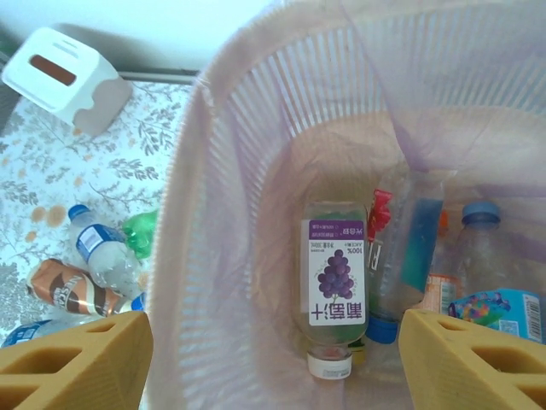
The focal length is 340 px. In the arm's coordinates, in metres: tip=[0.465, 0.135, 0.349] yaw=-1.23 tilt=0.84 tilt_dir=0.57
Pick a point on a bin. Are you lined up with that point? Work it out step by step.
Bin: pixel (223, 197)
Where the gripper would land, going straight down: (339, 327)
Error right in the picture: about -0.048 m
Error up in the picture: about 0.069 m
Picture right, in the arm's axes = (cos(yaw), sin(yaw)) = (cos(-1.23), sin(-1.23)) = (0.334, -0.942)
Picture up, in the arm's axes = (-sin(yaw), cos(yaw)) = (0.942, 0.334)
Move = error right * picture right + error up * picture up = -0.048 * (0.334, -0.942) + 0.069 * (0.942, 0.334) = (0.049, 0.068) m
Target = tip + move = (0.465, 0.135) + (0.049, 0.068) = (0.514, 0.203) m
Distance to move = sqrt(0.049^2 + 0.068^2) = 0.084 m
Lined up (within 0.02 m)? 0.084 >= 0.02, so no
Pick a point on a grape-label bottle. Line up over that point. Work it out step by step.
Grape-label bottle: pixel (332, 282)
Where the gripper would land, going straight down: (339, 327)
Error right in the picture: about -0.003 m
Error up in the picture: about 0.038 m
Picture right, in the arm's axes = (cos(yaw), sin(yaw)) = (cos(-1.23), sin(-1.23)) = (0.334, -0.942)
Picture up, in the arm's axes = (-sin(yaw), cos(yaw)) = (0.942, 0.334)
Move = error right * picture right + error up * picture up = -0.003 * (0.334, -0.942) + 0.038 * (0.942, 0.334) = (0.035, 0.016) m
Target = tip + move = (0.465, 0.135) + (0.035, 0.016) = (0.500, 0.151) m
Distance to move = sqrt(0.035^2 + 0.016^2) = 0.038 m
Lined up before moving (within 0.02 m)? 0.038 >= 0.02, so no
